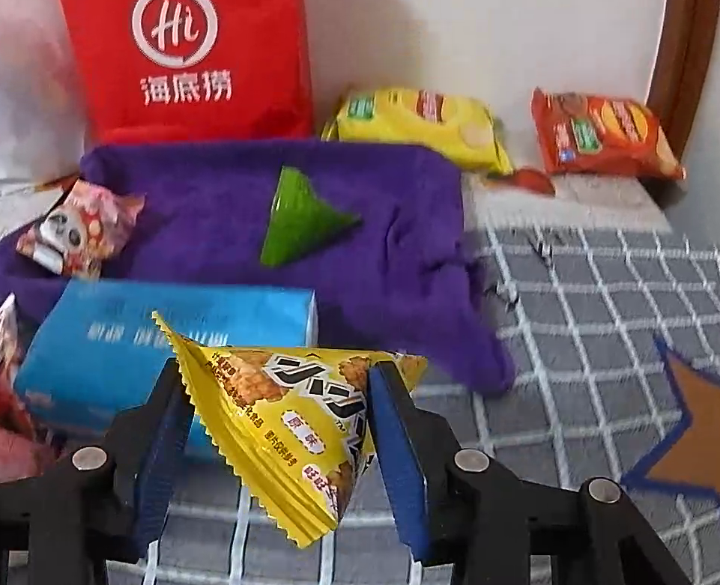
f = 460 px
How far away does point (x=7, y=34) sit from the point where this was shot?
30.4 centimetres
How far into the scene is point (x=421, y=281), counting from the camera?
31.4 centimetres
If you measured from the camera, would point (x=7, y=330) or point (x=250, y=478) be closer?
point (x=250, y=478)
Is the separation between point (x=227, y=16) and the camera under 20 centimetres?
no
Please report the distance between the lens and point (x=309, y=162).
41.0 centimetres
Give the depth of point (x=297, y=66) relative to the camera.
37.0 centimetres
